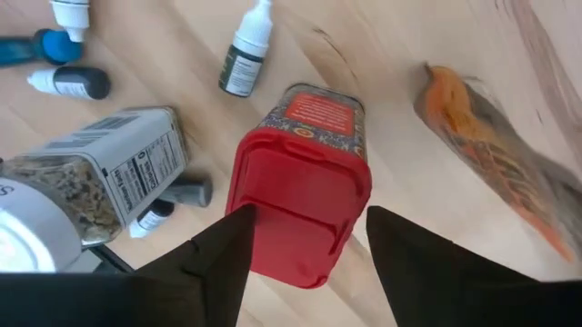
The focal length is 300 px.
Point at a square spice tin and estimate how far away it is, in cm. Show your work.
Pixel: (304, 213)
Opposite edges: (233, 162), (365, 206)
Span in pixels = √((365 − 233)² + (206 − 162)²) = 139 px
Actual span ≈ 5.1 cm
Depth = focal length × actual span / span in pixels = 300 × 5.1 / 139 = 11.0 cm
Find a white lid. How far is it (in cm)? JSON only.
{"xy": [35, 229], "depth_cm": 10.2}
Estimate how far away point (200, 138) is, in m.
0.193
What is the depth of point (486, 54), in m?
0.143
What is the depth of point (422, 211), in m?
0.190
